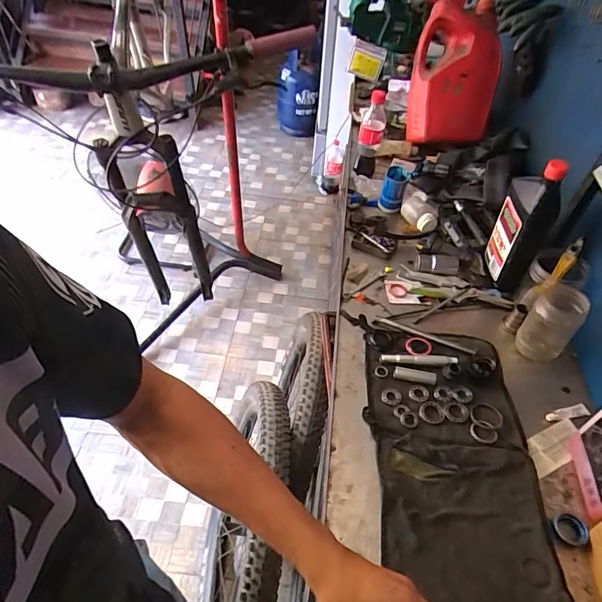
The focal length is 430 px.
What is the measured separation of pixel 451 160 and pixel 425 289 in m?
0.37

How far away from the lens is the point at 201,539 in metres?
1.22

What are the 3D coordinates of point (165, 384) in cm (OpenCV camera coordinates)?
(-12.9, 8.1, 40.6)

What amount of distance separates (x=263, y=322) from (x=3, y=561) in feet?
5.37

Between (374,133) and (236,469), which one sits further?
(374,133)

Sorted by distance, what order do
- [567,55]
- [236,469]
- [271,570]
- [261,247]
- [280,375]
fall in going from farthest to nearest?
1. [261,247]
2. [280,375]
3. [567,55]
4. [271,570]
5. [236,469]

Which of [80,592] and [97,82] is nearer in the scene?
[80,592]

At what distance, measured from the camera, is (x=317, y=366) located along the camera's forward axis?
0.88m

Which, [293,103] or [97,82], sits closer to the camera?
[97,82]

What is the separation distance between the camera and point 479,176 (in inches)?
37.98

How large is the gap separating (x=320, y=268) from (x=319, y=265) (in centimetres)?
2.5

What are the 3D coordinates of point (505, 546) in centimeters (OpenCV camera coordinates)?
(25.4, 30.6, 49.7)

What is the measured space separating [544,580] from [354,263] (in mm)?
586

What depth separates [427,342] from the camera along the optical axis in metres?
0.71

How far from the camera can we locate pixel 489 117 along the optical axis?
1117 millimetres

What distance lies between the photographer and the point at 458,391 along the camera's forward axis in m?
0.66

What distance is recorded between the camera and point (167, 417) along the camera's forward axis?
396mm

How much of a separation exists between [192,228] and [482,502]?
92.3 centimetres

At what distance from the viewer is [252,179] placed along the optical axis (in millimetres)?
2526

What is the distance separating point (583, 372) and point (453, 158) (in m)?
0.55

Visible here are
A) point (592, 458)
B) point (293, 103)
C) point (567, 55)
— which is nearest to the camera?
point (592, 458)

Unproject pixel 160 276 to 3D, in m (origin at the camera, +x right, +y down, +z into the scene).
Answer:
(-0.400, -0.062, 1.249)

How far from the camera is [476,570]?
478 millimetres
